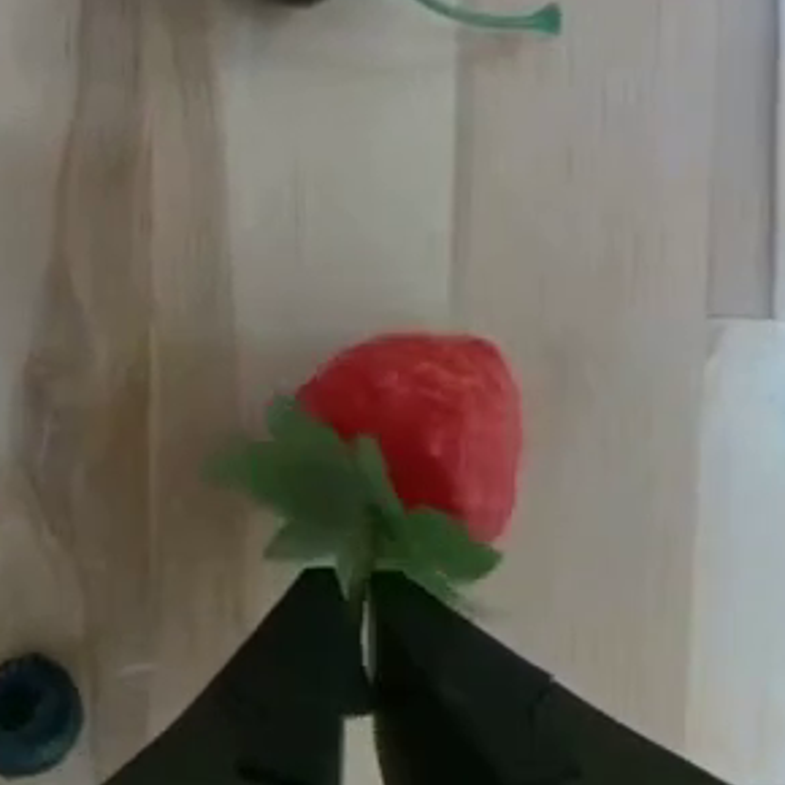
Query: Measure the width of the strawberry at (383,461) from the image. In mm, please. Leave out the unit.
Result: 42
